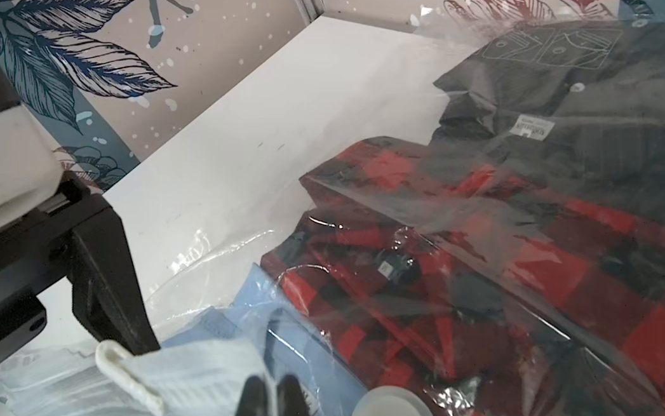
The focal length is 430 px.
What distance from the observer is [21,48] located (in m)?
0.594

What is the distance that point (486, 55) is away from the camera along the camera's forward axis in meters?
0.516

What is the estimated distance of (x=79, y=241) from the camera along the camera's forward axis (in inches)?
6.11

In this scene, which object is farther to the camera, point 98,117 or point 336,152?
point 98,117

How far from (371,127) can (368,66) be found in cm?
12.6

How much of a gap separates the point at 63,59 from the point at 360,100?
0.499 m

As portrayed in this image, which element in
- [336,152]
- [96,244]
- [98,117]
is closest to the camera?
[96,244]

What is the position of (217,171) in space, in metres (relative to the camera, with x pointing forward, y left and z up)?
(0.594, 0.168, 0.050)

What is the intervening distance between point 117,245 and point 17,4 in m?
0.649

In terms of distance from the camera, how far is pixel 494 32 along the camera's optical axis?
1.829 feet

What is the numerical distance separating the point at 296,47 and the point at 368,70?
7.67 inches

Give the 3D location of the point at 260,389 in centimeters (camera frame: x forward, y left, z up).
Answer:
(9.1, 1.5, -3.4)

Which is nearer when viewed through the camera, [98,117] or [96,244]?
[96,244]

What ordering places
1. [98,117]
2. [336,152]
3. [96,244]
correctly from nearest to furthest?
[96,244] → [336,152] → [98,117]

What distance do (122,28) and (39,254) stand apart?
2.149 ft

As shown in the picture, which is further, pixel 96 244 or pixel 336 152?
pixel 336 152

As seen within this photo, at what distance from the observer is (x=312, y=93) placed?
630 mm

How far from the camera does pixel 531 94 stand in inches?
17.40

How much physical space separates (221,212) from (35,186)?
438 mm

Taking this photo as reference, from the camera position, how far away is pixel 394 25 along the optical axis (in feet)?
2.309

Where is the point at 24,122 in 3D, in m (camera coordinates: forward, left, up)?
(0.106, 0.087, 0.022)

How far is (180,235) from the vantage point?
0.539 metres

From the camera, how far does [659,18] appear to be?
443 millimetres
